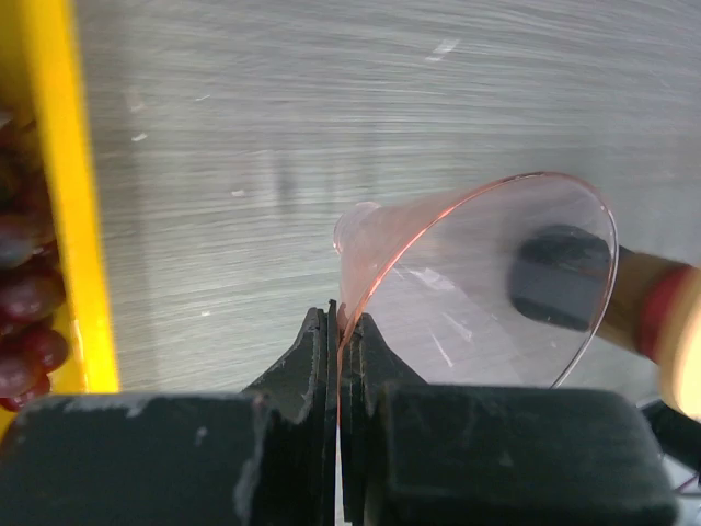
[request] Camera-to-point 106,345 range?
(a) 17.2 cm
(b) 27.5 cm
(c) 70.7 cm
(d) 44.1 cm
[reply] (a) 17.2 cm
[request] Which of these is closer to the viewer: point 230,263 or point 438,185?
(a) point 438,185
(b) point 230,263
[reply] (b) point 230,263
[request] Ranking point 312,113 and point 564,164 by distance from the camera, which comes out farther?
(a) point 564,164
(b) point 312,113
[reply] (a) point 564,164
